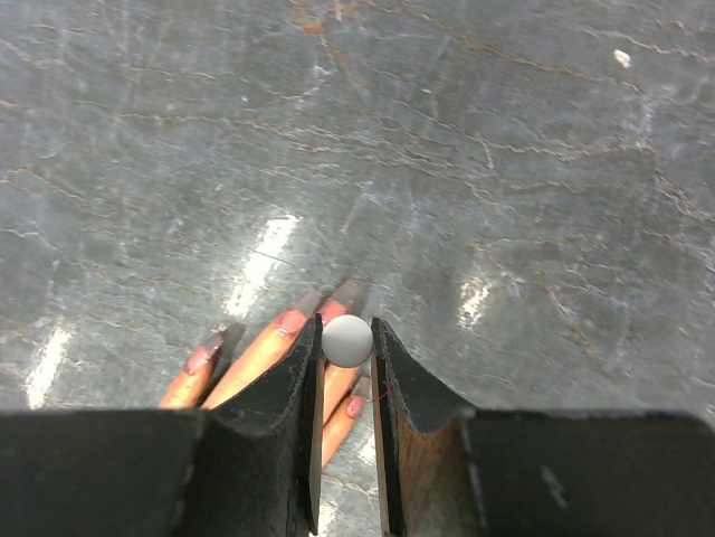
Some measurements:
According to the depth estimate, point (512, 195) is 8 inches from the camera.
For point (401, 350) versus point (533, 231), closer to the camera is point (401, 350).
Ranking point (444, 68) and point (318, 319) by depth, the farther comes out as point (444, 68).
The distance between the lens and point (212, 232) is 9 inches.
